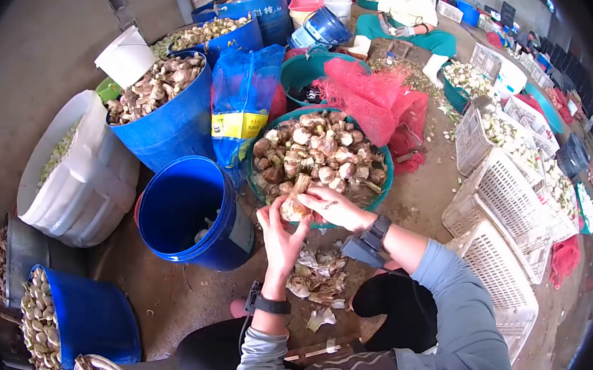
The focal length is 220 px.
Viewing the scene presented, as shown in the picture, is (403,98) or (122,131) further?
(403,98)

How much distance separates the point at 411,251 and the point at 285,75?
3.996ft

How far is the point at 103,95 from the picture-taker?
78.4 centimetres

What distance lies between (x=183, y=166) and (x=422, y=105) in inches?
45.89

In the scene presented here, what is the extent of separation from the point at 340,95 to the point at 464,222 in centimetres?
74.9

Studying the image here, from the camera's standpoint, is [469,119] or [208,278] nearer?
[208,278]

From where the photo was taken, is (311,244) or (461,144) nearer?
(311,244)

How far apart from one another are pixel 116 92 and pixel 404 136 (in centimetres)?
157.3

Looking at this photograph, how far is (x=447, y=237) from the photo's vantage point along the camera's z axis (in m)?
0.803

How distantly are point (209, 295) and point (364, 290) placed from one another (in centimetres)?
58.8

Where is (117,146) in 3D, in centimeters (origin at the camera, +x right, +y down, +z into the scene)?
(-88.4, -21.3, 81.1)

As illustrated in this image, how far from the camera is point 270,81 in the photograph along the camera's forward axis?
0.872m

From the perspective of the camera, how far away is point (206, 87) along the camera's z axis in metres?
0.770

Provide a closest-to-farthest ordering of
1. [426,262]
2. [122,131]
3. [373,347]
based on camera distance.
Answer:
[426,262] < [373,347] < [122,131]

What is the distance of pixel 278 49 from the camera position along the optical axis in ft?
2.720

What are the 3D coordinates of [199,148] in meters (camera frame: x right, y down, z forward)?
(-0.427, -0.168, 0.890)

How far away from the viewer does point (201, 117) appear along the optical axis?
0.802 meters

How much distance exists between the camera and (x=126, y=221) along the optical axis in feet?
3.014

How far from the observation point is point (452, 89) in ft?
3.711

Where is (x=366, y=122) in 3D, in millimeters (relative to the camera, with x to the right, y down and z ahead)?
(267, -240, 782)

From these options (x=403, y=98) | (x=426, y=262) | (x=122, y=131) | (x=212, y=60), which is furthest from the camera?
(x=212, y=60)

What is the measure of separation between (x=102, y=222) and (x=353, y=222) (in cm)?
113.0

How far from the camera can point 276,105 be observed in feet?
3.087
